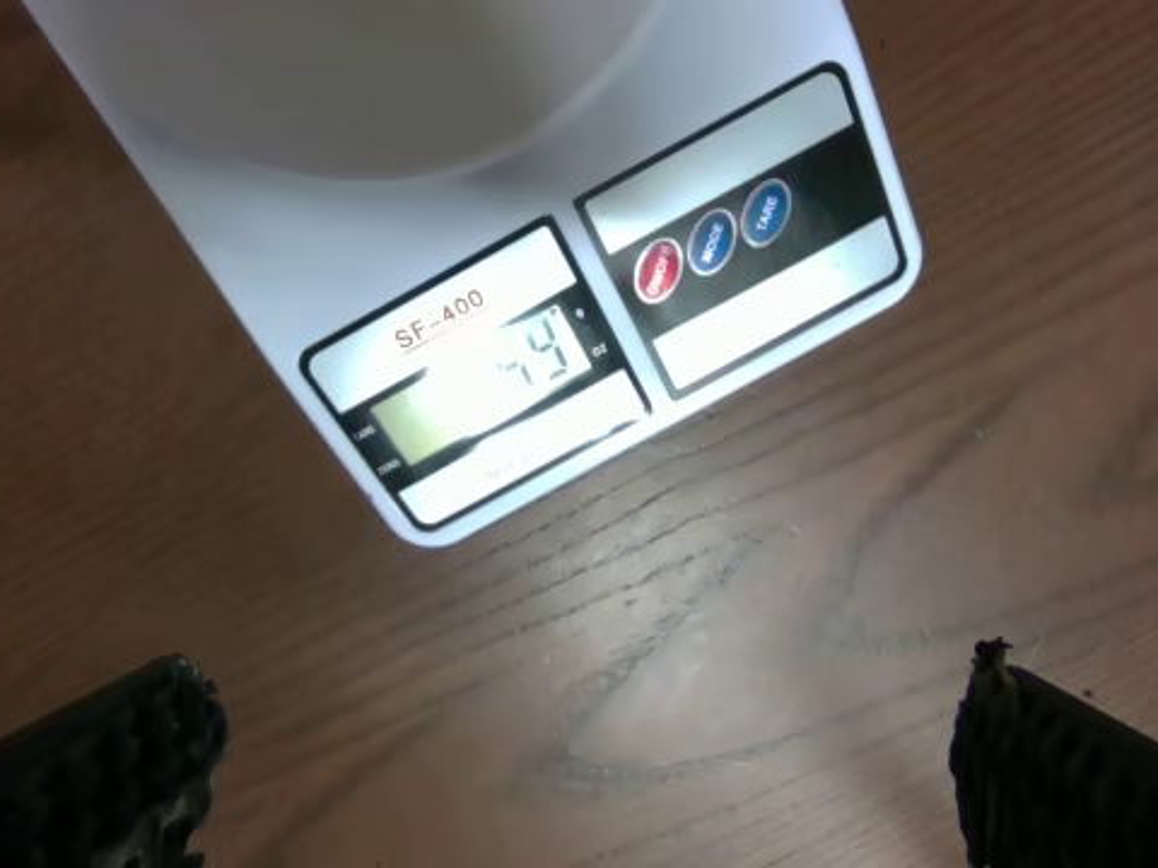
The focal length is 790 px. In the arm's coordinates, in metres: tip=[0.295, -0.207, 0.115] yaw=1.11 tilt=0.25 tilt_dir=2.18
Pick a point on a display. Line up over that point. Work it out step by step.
Display: at (500, 374)
Going straight down, the gripper lands at: (539, 467)
Offset right in the picture ≈ -0.010 m
Offset up in the picture ≈ 0.024 m
Picture right, in the arm's axes = (cos(yaw), sin(yaw)) = (cos(1.11), sin(1.11)) = (0.445, 0.896)
Picture up, in the arm's axes = (-sin(yaw), cos(yaw)) = (-0.896, 0.445)
Move = offset right × picture right + offset up × picture up = -0.010 × (0.445, 0.896) + 0.024 × (-0.896, 0.445) = (-0.026, 0.002) m
New position = tip + move = (0.295, -0.207) + (-0.026, 0.002) = (0.269, -0.205) m
Length of the move = √((-0.026)² + 0.002²) = 0.026 m
Lined up before moving (within 0.02 m)? 0.026 ≥ 0.02, so no
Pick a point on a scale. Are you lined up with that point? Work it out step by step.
Scale: at (505, 309)
Going straight down, the gripper lands at: (539, 467)
Offset right in the picture ≈ -0.009 m
Offset up in the picture ≈ 0.040 m
Picture right, in the arm's axes = (cos(yaw), sin(yaw)) = (cos(1.11), sin(1.11)) = (0.445, 0.896)
Picture up, in the arm's axes = (-sin(yaw), cos(yaw)) = (-0.896, 0.445)
Move = offset right × picture right + offset up × picture up = -0.009 × (0.445, 0.896) + 0.040 × (-0.896, 0.445) = (-0.040, 0.010) m
New position = tip + move = (0.295, -0.207) + (-0.040, 0.010) = (0.255, -0.197) m
Length of the move = √((-0.040)² + 0.010²) = 0.041 m
Lined up (within 0.02 m)? 0.041 ≥ 0.02, so no
